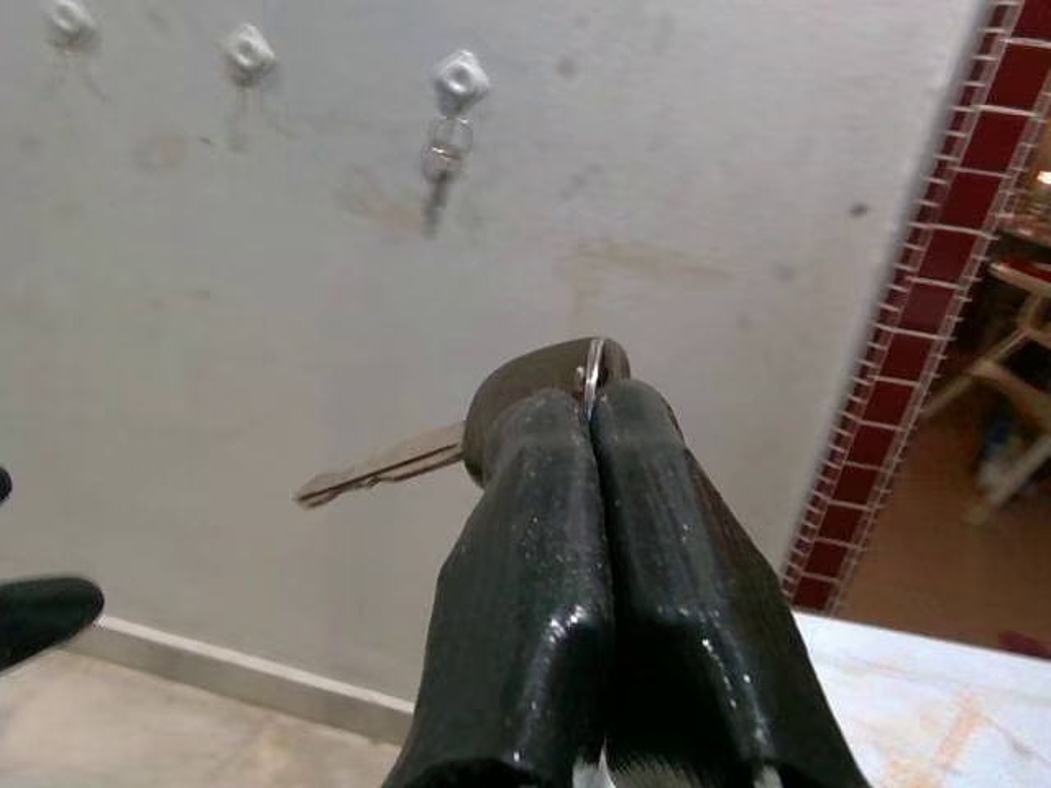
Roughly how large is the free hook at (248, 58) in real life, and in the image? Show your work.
Real span ≈ 5.8 cm
Opposite edges: (229, 32), (262, 77)
Span in pixels = sqrt((262 - 229)^2 + (77 - 32)^2) = 56 px
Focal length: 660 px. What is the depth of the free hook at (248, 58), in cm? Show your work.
Distance from the camera = focal length * real span / span in pixels = 660 * 5.8 / 56 = 68.4 cm
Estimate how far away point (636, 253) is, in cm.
68.9
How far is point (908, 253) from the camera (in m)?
0.61
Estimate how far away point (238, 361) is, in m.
0.85
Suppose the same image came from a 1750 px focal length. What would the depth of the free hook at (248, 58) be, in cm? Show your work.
Distance from the camera = focal length * real span / span in pixels = 1750 * 5.8 / 56 = 181.2 cm
